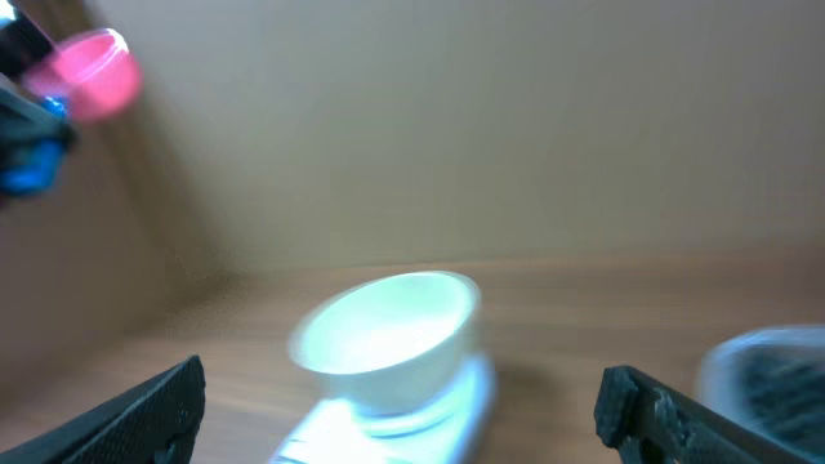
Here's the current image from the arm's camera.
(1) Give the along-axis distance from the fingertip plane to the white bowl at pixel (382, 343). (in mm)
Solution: approx. 290 mm
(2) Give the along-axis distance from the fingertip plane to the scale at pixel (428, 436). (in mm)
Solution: approx. 169 mm
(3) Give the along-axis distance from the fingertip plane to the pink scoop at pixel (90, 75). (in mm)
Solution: approx. 236 mm
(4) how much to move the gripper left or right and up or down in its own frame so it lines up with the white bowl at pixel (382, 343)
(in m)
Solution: 0.030 m to the left and 0.227 m down
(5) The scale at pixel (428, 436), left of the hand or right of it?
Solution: right
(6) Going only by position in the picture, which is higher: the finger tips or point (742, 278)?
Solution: point (742, 278)
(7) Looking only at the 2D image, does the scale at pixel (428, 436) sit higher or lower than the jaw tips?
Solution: lower
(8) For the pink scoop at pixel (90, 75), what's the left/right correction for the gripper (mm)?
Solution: 225 mm to the left
